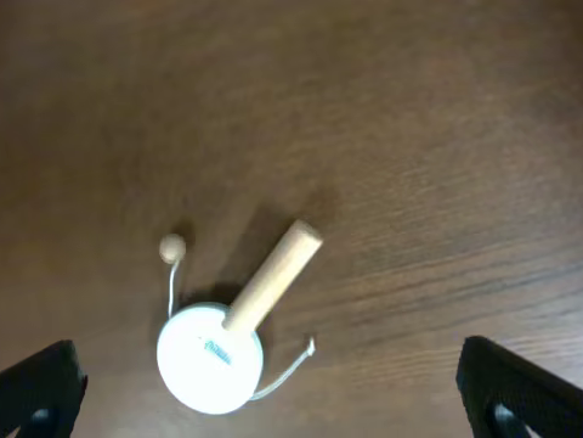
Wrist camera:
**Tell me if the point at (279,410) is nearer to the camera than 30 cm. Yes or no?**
yes

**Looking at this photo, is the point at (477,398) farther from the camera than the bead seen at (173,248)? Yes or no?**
no

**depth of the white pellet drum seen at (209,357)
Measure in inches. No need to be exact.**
about 7 in

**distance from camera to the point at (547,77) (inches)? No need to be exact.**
about 7 in

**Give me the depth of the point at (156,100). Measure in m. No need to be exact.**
about 0.19 m

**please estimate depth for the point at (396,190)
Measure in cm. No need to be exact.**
about 18 cm

